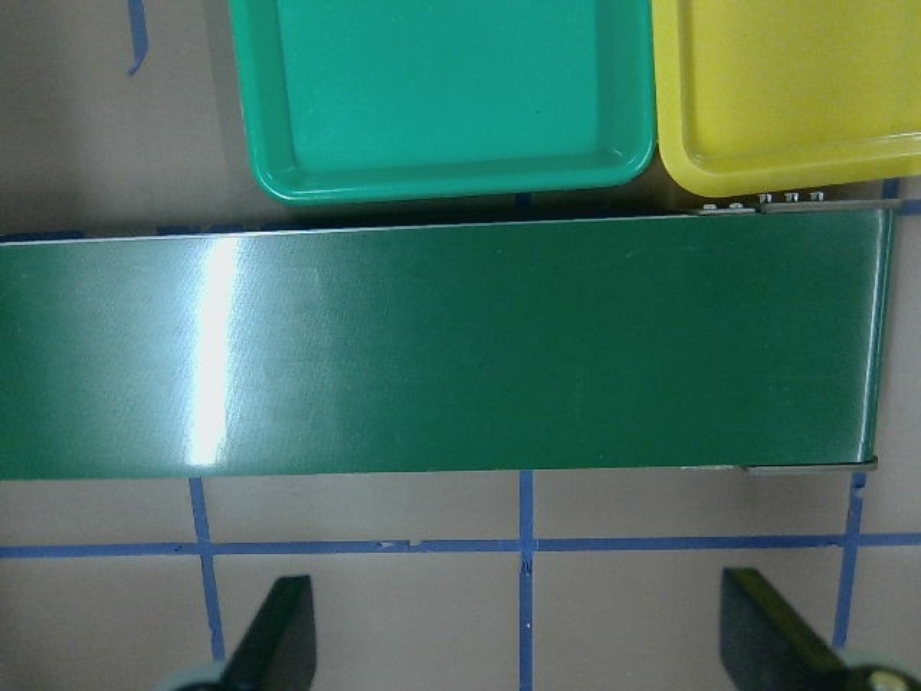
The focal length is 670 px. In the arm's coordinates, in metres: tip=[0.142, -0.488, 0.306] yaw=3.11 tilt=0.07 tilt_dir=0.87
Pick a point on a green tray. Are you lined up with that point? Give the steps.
Green tray: at (379, 101)
Going straight down, the gripper lands at: (502, 374)
Offset right in the picture ≈ -0.076 m
Offset up in the picture ≈ 0.168 m
Picture right, in the arm's axes = (cos(yaw), sin(yaw)) = (cos(3.11), sin(3.11)) = (-1.000, 0.032)
Picture up, in the arm's axes = (-sin(yaw), cos(yaw)) = (-0.032, -1.000)
Move = offset right · picture right + offset up · picture up = -0.076 · (-1.000, 0.032) + 0.168 · (-0.032, -1.000) = (0.071, -0.170) m
Target = tip + move = (0.142, -0.488) + (0.071, -0.170) = (0.213, -0.658) m
Distance to move = √(0.071² + (-0.170)²) = 0.184 m
Lined up (within 0.02 m)? 0.184 ≥ 0.02, so no
